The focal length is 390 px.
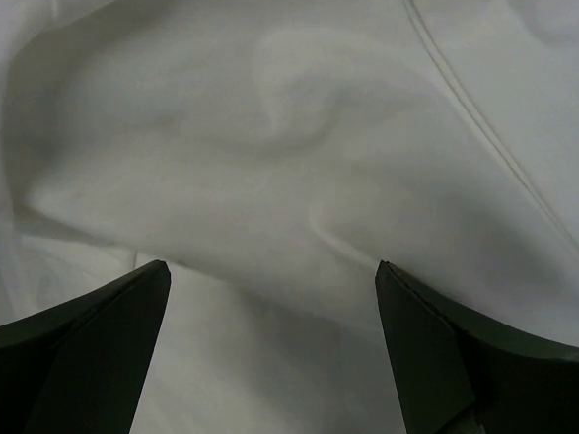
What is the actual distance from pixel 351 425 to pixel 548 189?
0.439 ft

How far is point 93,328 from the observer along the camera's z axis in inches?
3.59

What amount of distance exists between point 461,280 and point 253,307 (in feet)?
0.326

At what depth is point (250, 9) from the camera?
0.588ft

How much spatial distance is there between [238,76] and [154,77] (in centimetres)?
5.3

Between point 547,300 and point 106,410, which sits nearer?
point 106,410

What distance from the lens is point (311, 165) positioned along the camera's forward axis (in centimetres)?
17.5

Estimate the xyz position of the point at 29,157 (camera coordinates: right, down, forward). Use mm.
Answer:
(-178, -41, 262)

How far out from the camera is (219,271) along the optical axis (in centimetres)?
20.3

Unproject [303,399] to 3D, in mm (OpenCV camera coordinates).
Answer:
(7, 92, 191)

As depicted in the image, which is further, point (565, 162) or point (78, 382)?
point (565, 162)

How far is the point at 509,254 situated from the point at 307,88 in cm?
10.7

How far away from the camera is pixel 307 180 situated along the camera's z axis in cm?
17.7

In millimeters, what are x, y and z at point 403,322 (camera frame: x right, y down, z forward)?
(35, 32, 116)

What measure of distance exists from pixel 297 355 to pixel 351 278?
0.050 meters

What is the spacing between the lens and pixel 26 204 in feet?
0.868

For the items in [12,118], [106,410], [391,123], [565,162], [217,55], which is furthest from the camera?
[12,118]

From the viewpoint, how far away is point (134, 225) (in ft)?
0.738

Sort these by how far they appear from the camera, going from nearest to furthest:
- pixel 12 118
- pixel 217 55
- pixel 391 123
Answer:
1. pixel 391 123
2. pixel 217 55
3. pixel 12 118

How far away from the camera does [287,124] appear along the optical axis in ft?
0.583

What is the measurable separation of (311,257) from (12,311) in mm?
255

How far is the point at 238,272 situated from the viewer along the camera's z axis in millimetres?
198

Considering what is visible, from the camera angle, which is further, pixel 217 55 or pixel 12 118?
pixel 12 118
